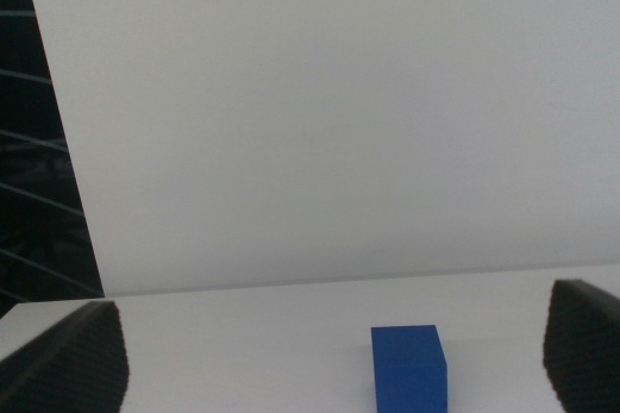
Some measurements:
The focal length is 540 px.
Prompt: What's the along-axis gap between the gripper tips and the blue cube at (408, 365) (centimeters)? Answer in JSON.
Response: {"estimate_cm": 19.9}

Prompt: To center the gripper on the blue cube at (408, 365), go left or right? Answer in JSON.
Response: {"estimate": "right"}

